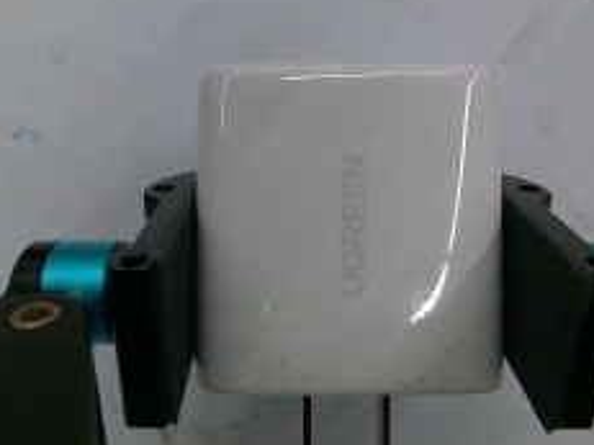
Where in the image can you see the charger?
(345,230)

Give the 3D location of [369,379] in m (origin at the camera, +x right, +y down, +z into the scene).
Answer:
(0.011, 0.024, 0.085)

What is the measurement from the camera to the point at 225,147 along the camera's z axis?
86 millimetres

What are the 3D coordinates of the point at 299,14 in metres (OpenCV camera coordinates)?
(0.001, -0.053, 0.140)

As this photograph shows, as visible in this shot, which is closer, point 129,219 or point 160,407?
point 160,407

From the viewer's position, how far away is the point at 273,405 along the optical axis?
0.428ft

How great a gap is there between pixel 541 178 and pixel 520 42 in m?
0.035

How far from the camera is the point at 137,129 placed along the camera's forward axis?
0.137 m

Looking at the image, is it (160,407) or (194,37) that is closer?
(160,407)

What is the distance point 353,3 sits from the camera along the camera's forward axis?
14.0 cm

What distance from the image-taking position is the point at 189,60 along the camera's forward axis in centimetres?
13.9

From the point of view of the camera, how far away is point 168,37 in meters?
0.140

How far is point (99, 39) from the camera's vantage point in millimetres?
140

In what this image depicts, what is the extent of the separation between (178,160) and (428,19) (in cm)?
7.2

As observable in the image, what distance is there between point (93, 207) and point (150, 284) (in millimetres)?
72

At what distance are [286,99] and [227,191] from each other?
17 millimetres

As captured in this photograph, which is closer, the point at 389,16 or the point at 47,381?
the point at 47,381

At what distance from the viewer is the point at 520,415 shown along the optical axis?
12.9 cm
